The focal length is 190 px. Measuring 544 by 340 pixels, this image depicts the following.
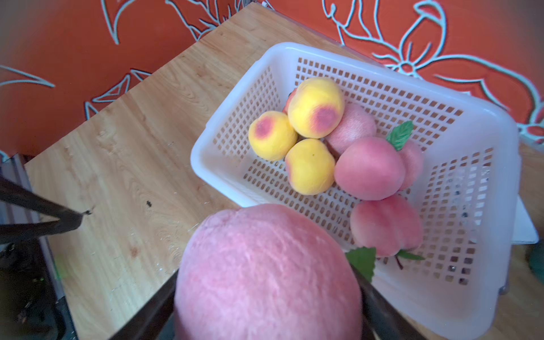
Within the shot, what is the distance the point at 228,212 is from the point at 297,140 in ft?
0.821

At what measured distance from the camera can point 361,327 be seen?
7.5 cm

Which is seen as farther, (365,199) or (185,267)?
(365,199)

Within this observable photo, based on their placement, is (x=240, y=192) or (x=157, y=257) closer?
(x=240, y=192)

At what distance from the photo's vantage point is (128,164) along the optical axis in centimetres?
39.7

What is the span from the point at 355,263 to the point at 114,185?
0.447 metres

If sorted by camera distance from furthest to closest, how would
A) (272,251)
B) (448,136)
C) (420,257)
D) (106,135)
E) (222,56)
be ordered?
(222,56), (106,135), (448,136), (420,257), (272,251)

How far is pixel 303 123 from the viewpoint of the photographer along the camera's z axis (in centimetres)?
26.6

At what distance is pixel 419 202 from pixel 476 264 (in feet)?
0.402

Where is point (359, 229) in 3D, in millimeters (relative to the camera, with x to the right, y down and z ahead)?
(120, 76, 243)

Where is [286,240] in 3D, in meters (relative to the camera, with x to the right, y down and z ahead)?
(0.007, 0.025, 0.069)

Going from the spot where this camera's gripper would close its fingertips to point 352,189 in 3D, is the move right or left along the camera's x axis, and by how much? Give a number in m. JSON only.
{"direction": "right", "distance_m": 0.107}

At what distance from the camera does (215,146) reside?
28.6 centimetres

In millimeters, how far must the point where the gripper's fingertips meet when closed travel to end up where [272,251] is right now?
37

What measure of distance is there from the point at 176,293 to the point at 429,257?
29.0cm

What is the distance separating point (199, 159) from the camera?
0.853 ft

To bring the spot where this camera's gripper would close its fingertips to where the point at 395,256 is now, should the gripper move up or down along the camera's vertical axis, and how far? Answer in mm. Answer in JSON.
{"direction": "down", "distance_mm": 57}

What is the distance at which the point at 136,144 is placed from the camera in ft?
1.361

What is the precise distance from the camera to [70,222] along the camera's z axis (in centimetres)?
18.4

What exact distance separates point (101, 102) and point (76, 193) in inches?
9.75

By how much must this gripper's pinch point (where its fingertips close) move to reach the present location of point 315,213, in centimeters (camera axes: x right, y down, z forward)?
(8.0, 2.2, 21.7)

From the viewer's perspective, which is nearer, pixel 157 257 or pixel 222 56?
pixel 157 257

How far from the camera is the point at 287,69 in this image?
356mm

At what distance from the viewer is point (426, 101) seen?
27.5 centimetres

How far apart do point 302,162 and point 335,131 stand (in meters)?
0.075

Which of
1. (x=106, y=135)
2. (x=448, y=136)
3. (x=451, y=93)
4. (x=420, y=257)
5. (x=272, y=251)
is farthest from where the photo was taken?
(x=106, y=135)

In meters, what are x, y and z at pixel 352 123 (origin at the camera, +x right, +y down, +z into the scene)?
(0.128, -0.058, 0.282)
